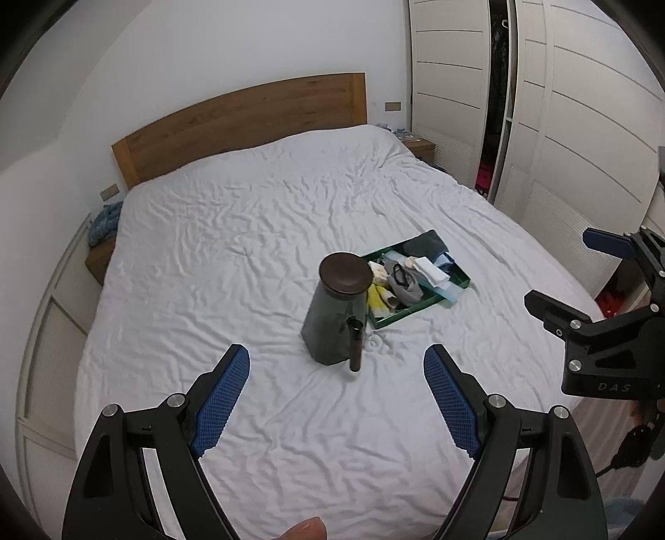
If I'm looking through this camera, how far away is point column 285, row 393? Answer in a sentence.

The estimated depth of point column 285, row 393 from the camera is 48.1 centimeters.

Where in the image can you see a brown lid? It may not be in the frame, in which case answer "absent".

column 346, row 273

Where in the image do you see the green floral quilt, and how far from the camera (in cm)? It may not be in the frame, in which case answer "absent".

absent

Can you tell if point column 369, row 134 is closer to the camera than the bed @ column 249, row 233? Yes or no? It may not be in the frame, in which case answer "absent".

no

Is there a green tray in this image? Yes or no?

yes

